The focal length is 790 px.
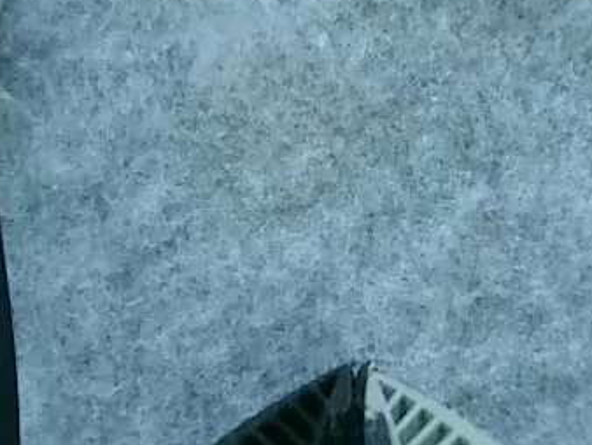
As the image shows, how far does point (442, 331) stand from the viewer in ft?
0.408

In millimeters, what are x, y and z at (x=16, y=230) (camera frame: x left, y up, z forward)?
(50, -2, 150)

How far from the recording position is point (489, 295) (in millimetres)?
122

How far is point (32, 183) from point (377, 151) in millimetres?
63

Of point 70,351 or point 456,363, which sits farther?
point 70,351

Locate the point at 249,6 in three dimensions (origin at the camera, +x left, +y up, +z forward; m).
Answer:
(0.008, 0.036, 0.140)

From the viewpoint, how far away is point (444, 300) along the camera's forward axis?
0.409 ft

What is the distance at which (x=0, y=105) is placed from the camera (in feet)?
0.502

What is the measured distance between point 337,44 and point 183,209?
3.8 cm

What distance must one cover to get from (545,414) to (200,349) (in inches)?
2.31

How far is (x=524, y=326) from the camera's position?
0.120 m

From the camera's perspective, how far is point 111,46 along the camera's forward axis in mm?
147

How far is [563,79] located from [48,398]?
10.4 cm

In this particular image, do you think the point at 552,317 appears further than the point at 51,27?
No

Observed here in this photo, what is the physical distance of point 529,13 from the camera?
0.125 m

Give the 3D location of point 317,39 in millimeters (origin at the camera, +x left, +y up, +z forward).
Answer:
(-4, 30, 135)

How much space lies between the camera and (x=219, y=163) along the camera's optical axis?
0.139 meters

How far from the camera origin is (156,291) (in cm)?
14.1

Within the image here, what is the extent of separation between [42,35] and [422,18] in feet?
0.226

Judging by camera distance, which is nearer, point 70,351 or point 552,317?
point 552,317

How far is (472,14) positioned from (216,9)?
44mm
